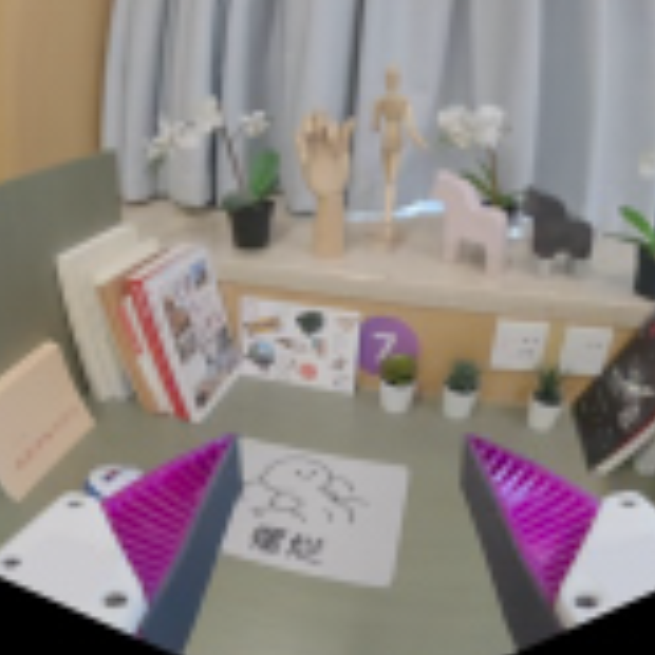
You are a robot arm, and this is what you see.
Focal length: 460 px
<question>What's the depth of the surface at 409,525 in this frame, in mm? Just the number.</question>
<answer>553</answer>
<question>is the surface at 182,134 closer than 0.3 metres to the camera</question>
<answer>no</answer>
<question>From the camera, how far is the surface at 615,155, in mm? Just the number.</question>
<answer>847</answer>
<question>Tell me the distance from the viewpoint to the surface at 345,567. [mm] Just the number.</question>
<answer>497</answer>
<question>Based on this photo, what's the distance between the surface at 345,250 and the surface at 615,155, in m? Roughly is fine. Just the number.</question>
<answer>0.66</answer>
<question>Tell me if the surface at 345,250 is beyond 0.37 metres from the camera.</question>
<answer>yes</answer>
